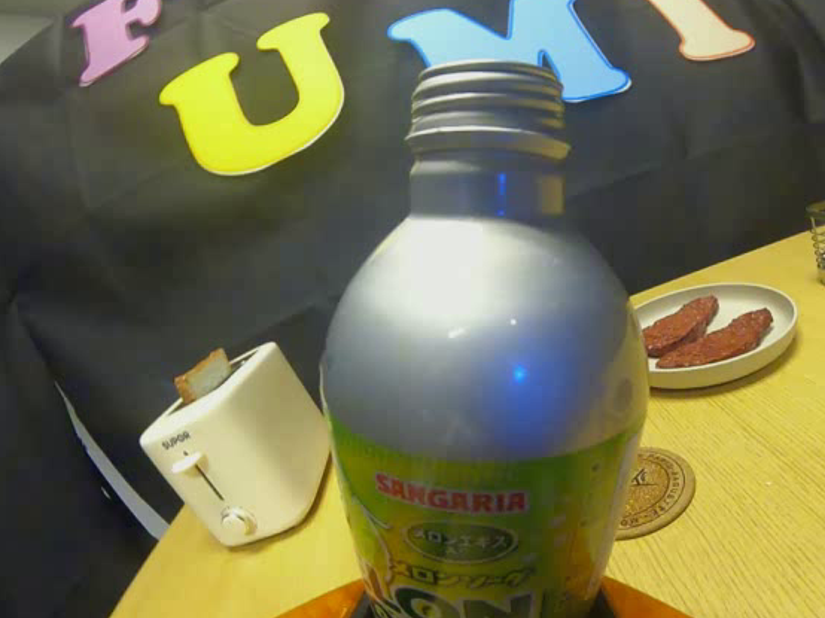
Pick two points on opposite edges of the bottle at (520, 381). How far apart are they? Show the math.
Actual size ≈ 5.7 cm
Edges: (326, 415), (644, 360)
Size in pixels = √((644 − 326)² + (415 − 360)²) = 323 px
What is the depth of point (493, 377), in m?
0.069
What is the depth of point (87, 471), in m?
0.641
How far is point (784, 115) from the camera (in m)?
0.639
